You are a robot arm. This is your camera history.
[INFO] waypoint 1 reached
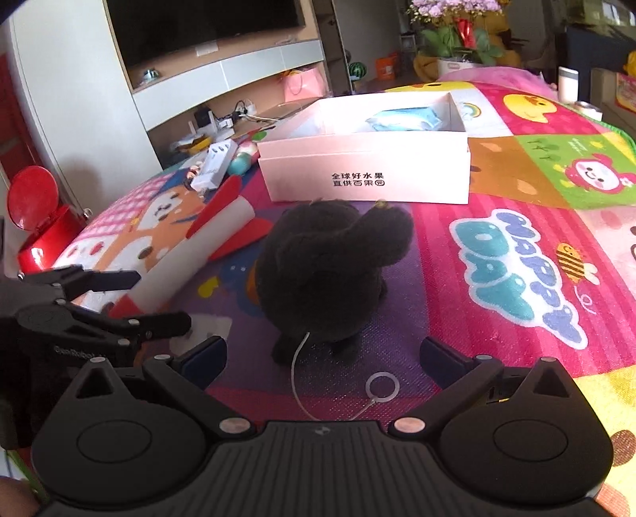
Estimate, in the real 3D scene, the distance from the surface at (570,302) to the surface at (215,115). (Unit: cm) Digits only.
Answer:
198.4
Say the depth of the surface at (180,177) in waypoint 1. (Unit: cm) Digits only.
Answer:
45.0
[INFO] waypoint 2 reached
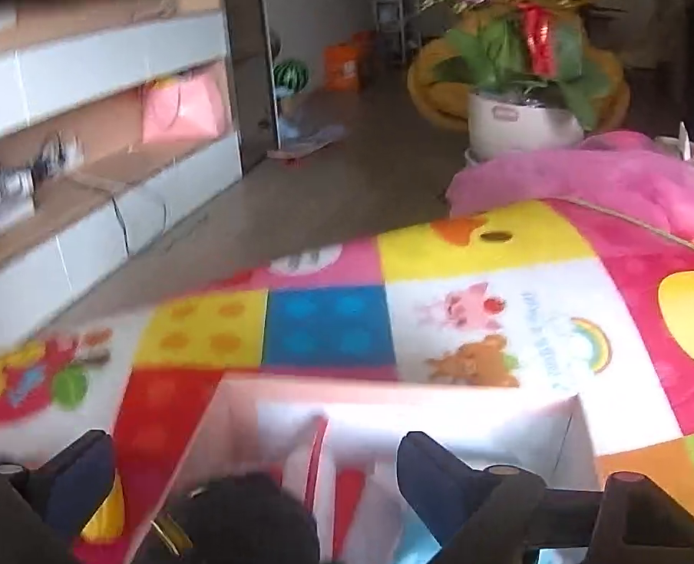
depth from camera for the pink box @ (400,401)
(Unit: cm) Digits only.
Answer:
28.7
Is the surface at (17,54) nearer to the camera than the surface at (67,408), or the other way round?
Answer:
surface at (67,408)
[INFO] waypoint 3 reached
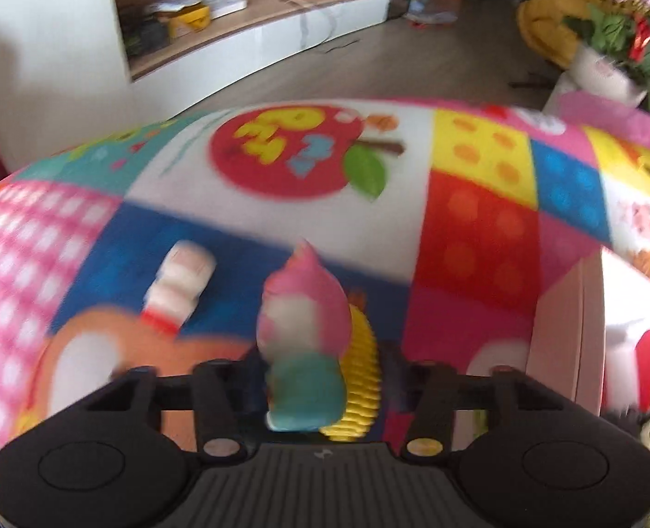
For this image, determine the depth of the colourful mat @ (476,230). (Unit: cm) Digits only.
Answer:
21.3
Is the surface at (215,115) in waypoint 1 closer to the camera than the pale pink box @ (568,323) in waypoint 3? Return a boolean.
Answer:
False
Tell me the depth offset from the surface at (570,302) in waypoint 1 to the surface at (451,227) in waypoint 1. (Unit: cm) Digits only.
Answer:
6.5
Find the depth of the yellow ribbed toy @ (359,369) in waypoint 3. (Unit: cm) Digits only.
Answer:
11.3
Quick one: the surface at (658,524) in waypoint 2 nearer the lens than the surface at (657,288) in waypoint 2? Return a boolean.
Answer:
True
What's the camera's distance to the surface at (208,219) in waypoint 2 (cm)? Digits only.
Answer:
198.3
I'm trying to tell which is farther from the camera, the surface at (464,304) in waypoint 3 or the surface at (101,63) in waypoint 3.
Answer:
surface at (101,63) in waypoint 3
